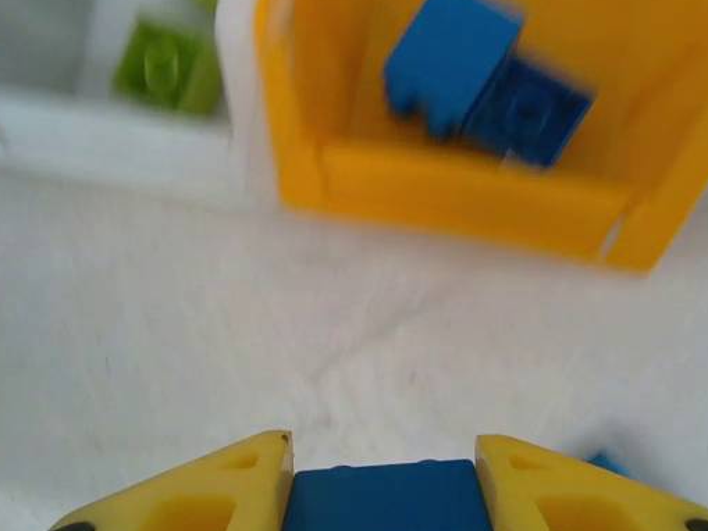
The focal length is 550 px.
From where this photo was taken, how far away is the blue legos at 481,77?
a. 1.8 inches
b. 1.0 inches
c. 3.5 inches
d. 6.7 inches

d. 6.7 inches

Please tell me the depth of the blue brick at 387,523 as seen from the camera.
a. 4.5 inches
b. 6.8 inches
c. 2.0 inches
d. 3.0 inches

d. 3.0 inches

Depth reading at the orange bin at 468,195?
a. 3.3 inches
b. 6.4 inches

b. 6.4 inches

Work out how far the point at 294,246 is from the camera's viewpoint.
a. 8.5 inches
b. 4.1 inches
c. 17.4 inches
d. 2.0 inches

a. 8.5 inches

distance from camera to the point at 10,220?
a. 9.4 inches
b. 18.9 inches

a. 9.4 inches

